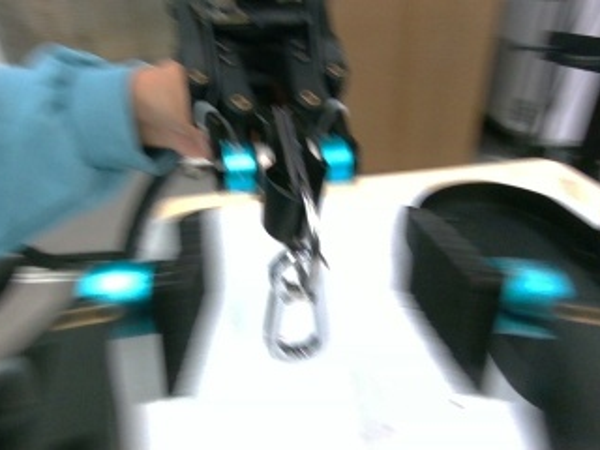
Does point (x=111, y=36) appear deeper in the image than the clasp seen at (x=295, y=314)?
yes
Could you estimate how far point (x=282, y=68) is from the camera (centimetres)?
18.1cm
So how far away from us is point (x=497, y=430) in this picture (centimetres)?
27.0cm
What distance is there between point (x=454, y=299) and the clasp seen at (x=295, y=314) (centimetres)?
29.9cm
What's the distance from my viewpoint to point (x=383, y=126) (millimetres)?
1833mm
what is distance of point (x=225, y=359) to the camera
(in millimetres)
323mm
